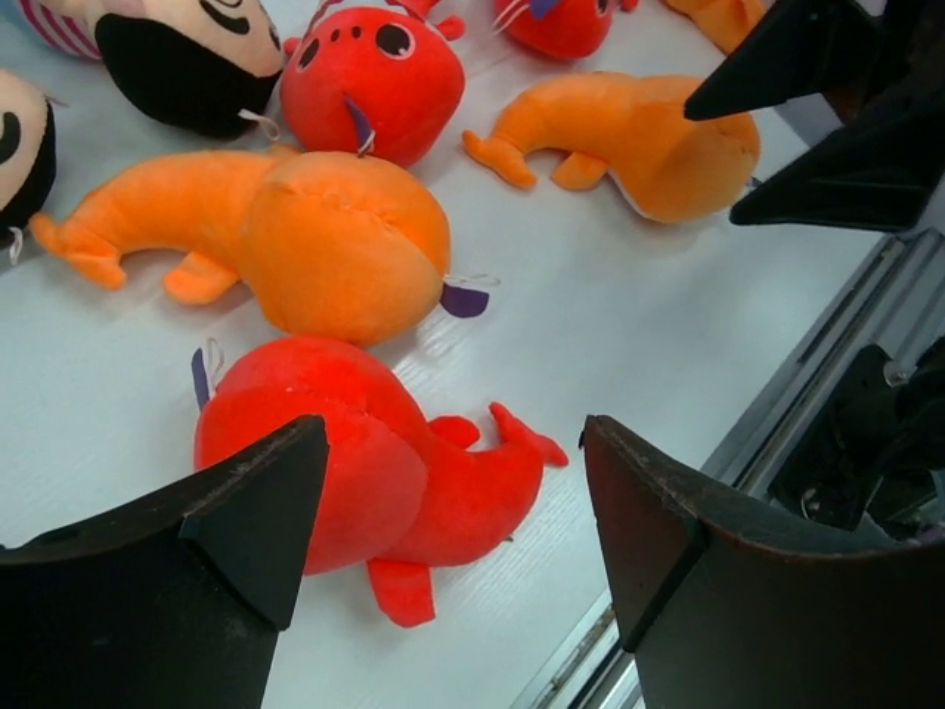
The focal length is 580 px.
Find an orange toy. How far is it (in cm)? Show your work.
Pixel: (335, 237)
Edge pixels: (81, 202), (448, 265)
Span in pixels = √((448 - 81)² + (265 - 202)²) = 372 px
Physical span ≈ 20.3 cm
Depth = focal length × physical span / span in pixels = 580 × 20.3 / 372 = 31.7 cm
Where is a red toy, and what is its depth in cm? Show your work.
Pixel: (372, 80)
Edge pixels: (282, 83), (464, 83)
Span in pixels = 464 - 282 = 182 px
Physical span ≈ 11.4 cm
Depth = focal length × physical span / span in pixels = 580 × 11.4 / 182 = 36.3 cm
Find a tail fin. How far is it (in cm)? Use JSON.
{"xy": [513, 432], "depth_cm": 37.5}
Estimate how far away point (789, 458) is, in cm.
45.8
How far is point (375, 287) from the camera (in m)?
0.31
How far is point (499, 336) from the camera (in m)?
0.41
